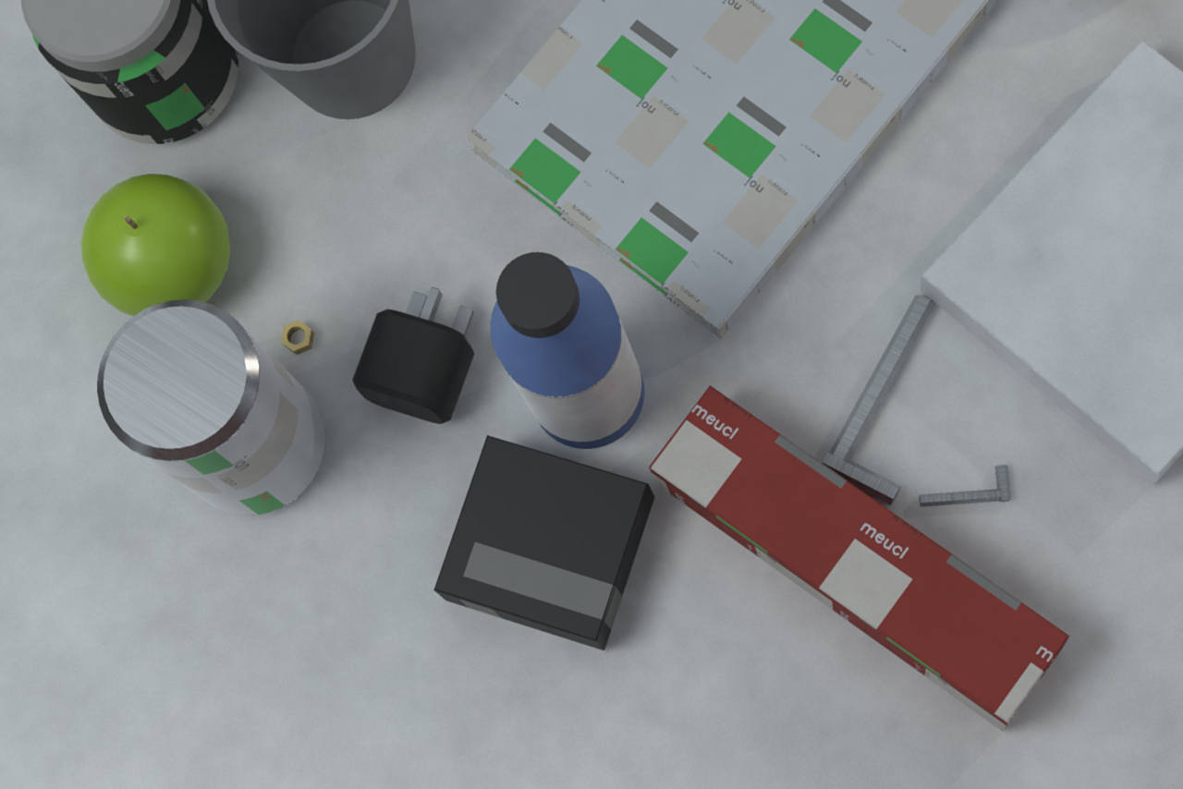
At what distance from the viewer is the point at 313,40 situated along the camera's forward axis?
1.07 metres

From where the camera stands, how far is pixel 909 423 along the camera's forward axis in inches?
39.10

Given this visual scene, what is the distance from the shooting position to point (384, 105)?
3.461ft

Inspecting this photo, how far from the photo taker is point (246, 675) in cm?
100.2

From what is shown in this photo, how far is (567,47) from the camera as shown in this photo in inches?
40.78

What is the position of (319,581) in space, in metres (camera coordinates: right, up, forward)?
(-0.119, -0.082, 1.008)

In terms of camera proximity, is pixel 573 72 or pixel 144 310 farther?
pixel 573 72

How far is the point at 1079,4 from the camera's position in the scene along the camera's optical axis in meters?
1.03

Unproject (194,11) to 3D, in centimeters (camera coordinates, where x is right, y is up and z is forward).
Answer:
(-17.2, 16.6, 99.7)

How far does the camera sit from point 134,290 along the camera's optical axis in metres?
1.00

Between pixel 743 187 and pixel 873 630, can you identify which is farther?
pixel 743 187

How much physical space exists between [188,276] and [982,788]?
1.318ft

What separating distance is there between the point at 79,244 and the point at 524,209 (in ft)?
0.68

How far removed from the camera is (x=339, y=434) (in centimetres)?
102.3

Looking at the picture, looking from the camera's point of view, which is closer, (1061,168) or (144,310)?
(144,310)

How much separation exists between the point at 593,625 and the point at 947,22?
0.31 metres

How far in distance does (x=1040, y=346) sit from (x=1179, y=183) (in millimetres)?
93
